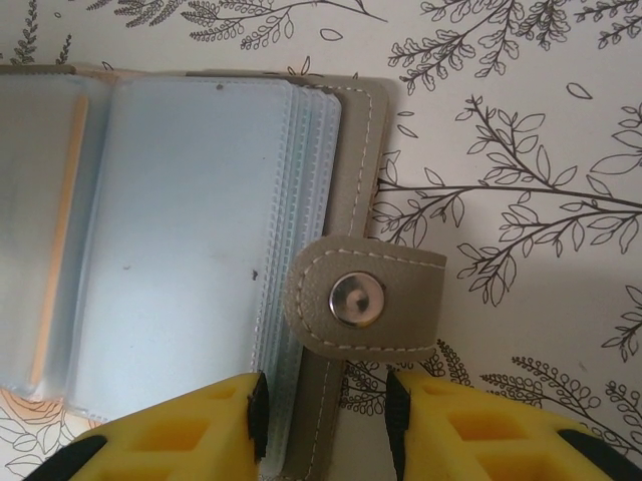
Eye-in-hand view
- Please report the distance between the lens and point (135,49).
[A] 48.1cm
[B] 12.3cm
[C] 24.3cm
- [B] 12.3cm
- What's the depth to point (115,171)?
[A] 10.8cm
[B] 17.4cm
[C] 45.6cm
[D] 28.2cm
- [A] 10.8cm
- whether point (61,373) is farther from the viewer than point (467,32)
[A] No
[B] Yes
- [B] Yes
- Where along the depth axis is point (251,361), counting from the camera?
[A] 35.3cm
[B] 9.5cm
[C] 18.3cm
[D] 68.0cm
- [B] 9.5cm
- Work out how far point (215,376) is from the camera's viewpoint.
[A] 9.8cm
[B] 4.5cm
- [A] 9.8cm
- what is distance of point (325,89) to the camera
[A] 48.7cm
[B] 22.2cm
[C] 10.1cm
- [C] 10.1cm
